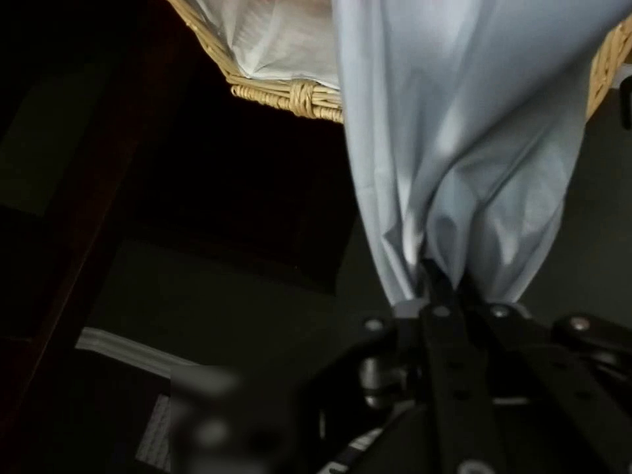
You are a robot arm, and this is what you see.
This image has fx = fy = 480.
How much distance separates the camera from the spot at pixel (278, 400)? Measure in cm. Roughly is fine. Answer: 9 centimetres or so.
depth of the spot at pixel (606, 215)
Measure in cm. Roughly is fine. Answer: I'd estimate 162 centimetres.
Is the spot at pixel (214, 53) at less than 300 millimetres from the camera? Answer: No
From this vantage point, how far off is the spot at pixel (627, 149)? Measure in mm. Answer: That's 1656 millimetres.
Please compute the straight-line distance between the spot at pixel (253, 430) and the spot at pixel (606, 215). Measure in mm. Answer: Roughly 1844 millimetres in a straight line.
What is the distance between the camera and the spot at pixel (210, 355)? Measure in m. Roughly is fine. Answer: It's about 1.74 metres away.
